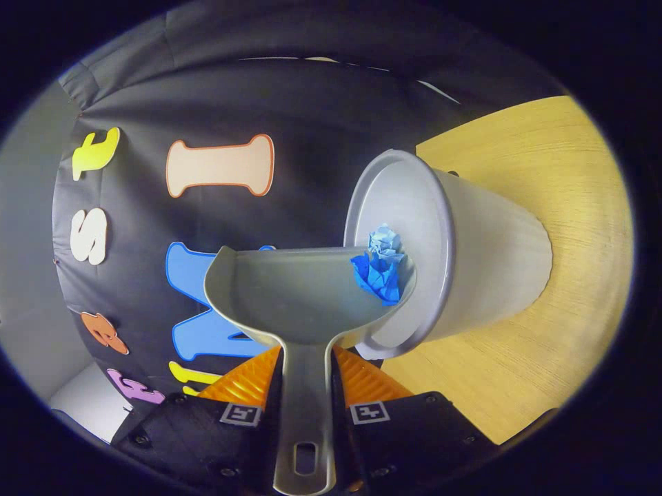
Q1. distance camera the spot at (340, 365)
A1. 4.3 inches.

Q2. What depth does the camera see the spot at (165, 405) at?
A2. 1.9 inches.

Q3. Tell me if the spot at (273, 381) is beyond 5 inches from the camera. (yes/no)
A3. No.

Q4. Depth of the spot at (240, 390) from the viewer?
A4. 3.1 inches.

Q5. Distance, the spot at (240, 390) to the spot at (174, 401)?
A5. 1.3 inches.

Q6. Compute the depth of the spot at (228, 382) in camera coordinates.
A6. 3.3 inches.

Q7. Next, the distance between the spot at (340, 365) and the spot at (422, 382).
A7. 19.0 inches.

